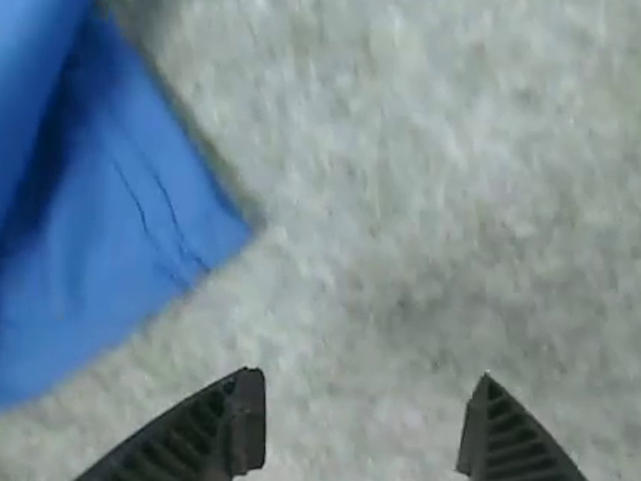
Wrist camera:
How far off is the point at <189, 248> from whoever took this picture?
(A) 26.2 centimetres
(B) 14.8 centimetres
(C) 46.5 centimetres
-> (B) 14.8 centimetres
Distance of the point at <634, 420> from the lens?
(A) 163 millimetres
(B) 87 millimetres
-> (A) 163 millimetres
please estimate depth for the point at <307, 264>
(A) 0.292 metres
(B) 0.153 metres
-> (B) 0.153 metres
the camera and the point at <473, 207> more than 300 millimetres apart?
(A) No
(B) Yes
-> (A) No
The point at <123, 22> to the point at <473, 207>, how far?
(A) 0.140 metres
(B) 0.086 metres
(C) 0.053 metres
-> (B) 0.086 metres
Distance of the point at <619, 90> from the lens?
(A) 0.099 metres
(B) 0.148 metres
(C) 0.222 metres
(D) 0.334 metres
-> (B) 0.148 metres
